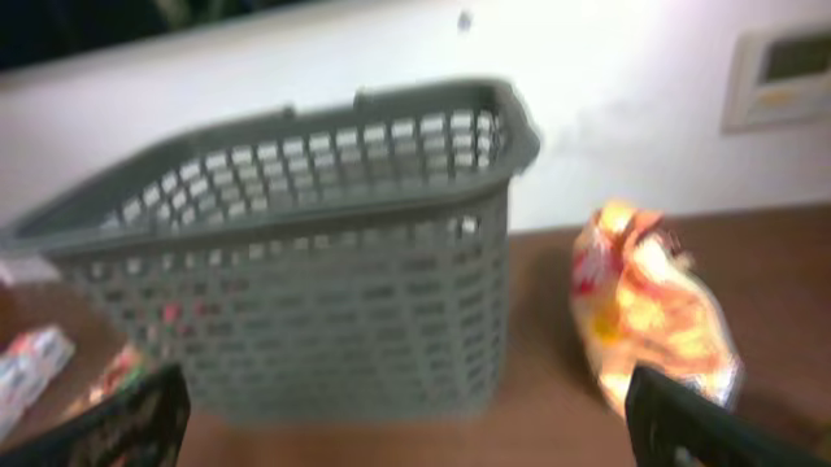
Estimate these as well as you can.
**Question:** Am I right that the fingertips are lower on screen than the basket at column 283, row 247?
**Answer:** yes

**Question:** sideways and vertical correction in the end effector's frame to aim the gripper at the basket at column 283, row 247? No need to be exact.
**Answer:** left: 9 cm and down: 6 cm

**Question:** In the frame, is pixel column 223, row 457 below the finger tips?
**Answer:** yes

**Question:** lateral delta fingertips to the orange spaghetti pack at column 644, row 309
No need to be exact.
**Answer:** right: 18 cm

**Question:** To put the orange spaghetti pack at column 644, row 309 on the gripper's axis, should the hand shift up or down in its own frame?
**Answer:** down

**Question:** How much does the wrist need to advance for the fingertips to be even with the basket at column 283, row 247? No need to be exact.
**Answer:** 19 cm

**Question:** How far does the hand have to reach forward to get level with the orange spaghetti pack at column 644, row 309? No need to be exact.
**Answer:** 20 cm

